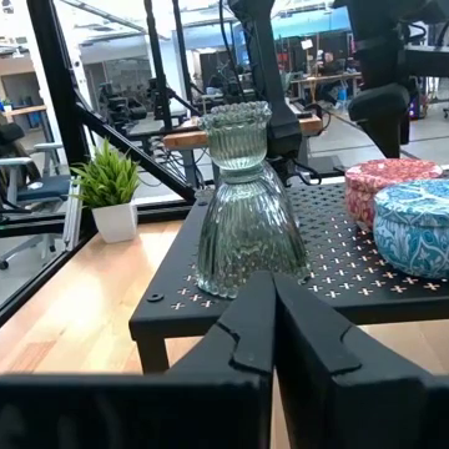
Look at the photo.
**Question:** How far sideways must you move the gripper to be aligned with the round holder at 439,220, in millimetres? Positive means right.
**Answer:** +84

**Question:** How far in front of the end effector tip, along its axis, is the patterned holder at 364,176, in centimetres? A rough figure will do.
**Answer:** 18

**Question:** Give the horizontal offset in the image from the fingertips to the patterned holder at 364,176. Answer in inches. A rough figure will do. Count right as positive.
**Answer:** +3

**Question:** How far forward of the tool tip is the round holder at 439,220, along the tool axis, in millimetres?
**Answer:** 83

